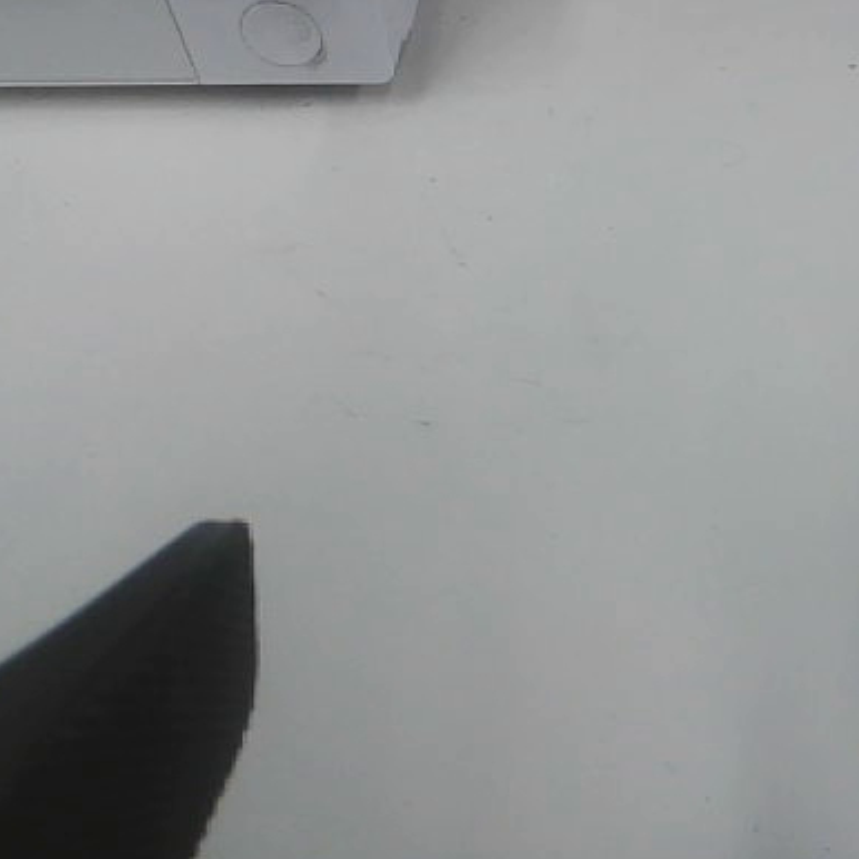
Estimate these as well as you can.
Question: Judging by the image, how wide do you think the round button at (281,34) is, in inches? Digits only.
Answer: 1.4

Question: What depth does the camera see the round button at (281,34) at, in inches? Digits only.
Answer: 19.7

